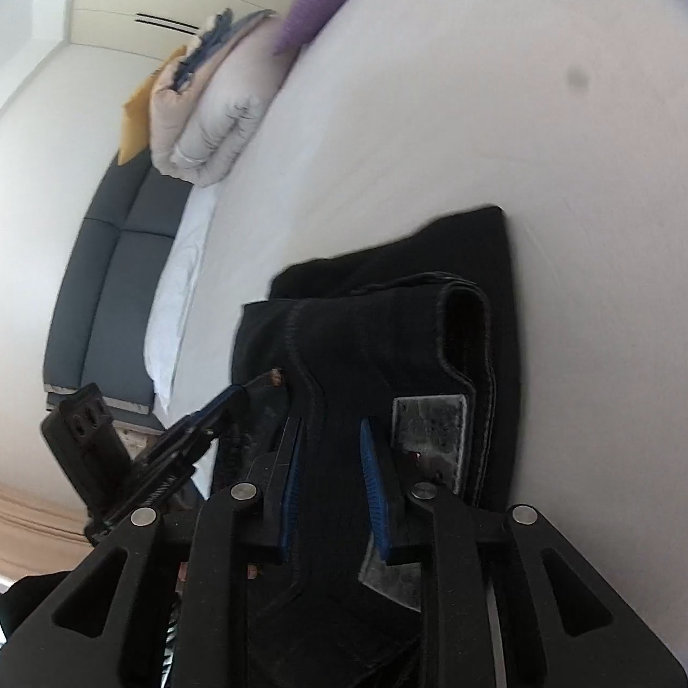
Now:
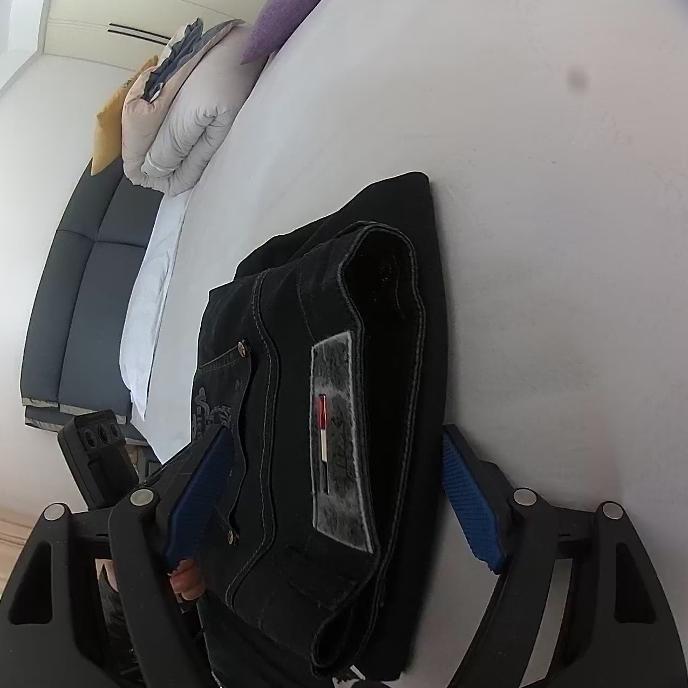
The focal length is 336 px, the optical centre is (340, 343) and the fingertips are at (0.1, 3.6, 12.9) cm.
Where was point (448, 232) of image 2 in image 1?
[525, 284]
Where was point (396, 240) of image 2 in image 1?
[474, 299]
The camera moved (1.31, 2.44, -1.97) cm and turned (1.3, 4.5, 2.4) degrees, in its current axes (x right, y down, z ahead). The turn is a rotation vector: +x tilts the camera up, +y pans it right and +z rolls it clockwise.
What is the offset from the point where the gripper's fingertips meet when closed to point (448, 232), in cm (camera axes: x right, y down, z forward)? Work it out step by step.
Same point in image 1: (525, 284)
Lens distortion: significant, but it mostly cancels in the depth
Without the rotation = (525, 284) rotated by (-1.3, -4.5, -2.4) degrees = (489, 287)
Shift in y = 287 − 232 = 55 px
Pixels from centre = 287 − 343 = -56 px
Depth = (focal length × move down − pixels from centre × move ahead) / shift = (336 × 2.44 − (-56) × (-1.97)) / 55 = (819.84 − 110.32) / 55 = 709.52 / 55 = 12.9 cm
Right of the camera ≈ 4.5 cm
Down from the camera ≈ -4.6 cm
From the fingertips = (right, down, depth) − fingertips = (4.5, -4.6, 12.9) − (0.1, 3.6, 12.9) = (4.4, -8.2, 0.0) cm
Between the fingers? no
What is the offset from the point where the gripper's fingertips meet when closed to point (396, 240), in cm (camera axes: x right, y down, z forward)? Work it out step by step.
Same point in image 1: (474, 299)
Lens distortion: small
Without the rotation = (474, 299) rotated by (-1.3, -4.5, -2.4) degrees = (442, 303)
Shift in y = 303 − 240 = 63 px
Pixels from centre = 303 − 343 = -40 px
Depth = (focal length × move down − pixels from centre × move ahead) / shift = (336 × 2.44 − (-40) × (-1.97)) / 63 = (819.84 − 78.8) / 63 = 741.04 / 63 = 11.8 cm
Right of the camera ≈ 2.1 cm
Down from the camera ≈ -3.7 cm
From the fingertips = (right, down, depth) − fingertips = (2.1, -3.7, 11.8) − (0.1, 3.6, 12.9) = (2.0, -7.3, -1.1) cm
Between the fingers? no
